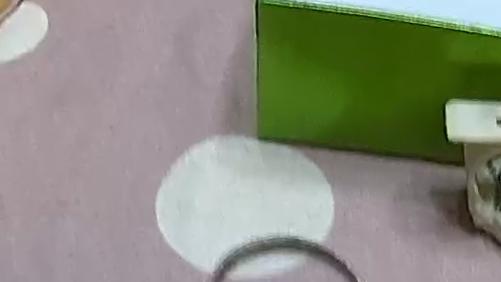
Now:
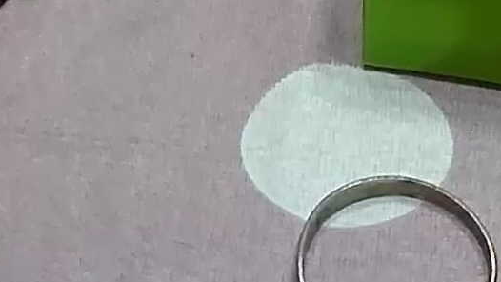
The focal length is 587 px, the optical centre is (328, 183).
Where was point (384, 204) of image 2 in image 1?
[276, 258]
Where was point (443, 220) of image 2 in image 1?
[325, 270]
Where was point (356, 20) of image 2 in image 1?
[253, 97]
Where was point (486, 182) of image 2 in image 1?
[362, 237]
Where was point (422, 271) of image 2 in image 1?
out of view
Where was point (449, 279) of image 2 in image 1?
out of view
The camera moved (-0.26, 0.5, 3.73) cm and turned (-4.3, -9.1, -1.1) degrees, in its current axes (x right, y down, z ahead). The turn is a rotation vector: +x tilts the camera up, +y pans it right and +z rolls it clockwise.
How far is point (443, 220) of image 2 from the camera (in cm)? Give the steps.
In image 1: (325, 270)
Lens distortion: small
Corrected for the turn = (325, 270) rotated by (4.3, 9.1, 1.1) degrees = (417, 227)
Disparity in x = 417 - 443 = -26 px
Pixels from centre = 417 - 328 = 89 px
Depth = (focal length * move right - pixels from centre * move ahead) / disparity = (587 * (-0.26) - 89 * 3.73) / (-26) = (-152.62 - 331.97) / (-26) = -484.59 / (-26) = 18.6 cm
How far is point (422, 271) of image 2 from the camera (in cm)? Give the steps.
In image 1: out of view, so can't triangulate
Depth by eye ≈ 17.0 cm
